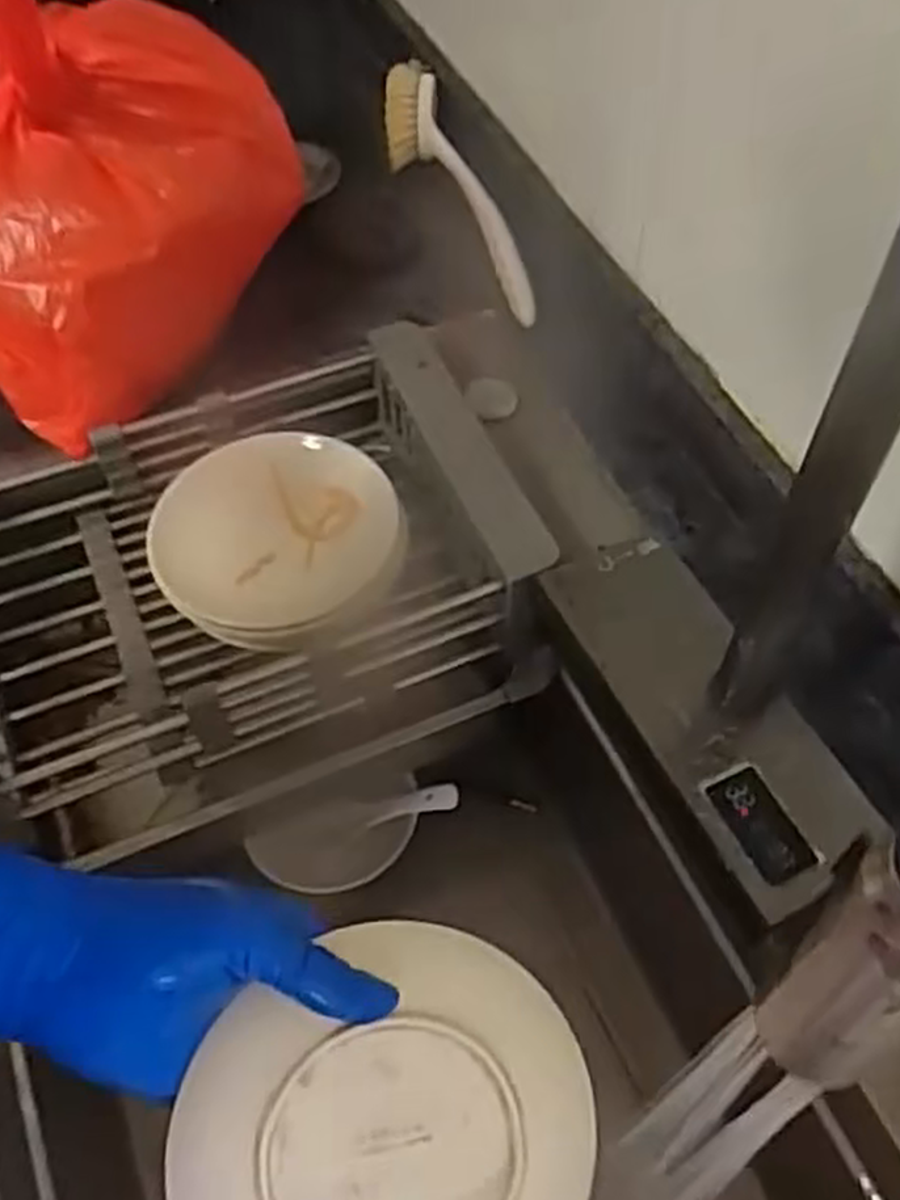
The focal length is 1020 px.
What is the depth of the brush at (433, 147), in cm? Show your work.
Edges: (394, 65), (524, 329)
Actual span parallel to the image plane ≈ 22.9 cm
Span in the image = √((524 - 394)² + (329 - 65)²) = 294 px
Depth = focal length × actual span / span in the image = 1020 × 22.9 / 294 = 79.4 cm
